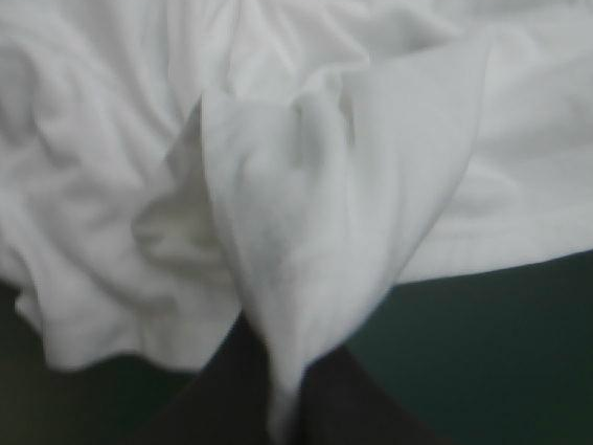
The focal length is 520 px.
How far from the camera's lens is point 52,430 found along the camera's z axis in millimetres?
248

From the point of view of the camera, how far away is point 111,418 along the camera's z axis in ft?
0.830

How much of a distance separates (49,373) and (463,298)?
0.211 m

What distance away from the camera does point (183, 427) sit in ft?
0.225

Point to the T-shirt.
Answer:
[295,178]

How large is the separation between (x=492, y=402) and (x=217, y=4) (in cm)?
25.4

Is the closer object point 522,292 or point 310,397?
point 310,397

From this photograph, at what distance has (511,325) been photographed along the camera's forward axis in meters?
0.289

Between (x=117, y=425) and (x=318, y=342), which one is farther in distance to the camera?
(x=117, y=425)

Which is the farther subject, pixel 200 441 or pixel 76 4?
pixel 76 4

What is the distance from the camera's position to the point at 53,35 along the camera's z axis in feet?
0.795

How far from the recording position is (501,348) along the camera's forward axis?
0.946 ft

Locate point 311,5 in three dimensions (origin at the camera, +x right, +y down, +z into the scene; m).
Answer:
(0.008, -0.112, 0.264)

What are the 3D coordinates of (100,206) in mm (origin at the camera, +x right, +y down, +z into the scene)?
(-90, -7, 236)

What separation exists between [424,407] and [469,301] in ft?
0.199

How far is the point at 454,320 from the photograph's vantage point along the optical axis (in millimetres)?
283

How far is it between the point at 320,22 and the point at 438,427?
22.0 cm

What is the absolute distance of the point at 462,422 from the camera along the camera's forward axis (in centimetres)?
28.5
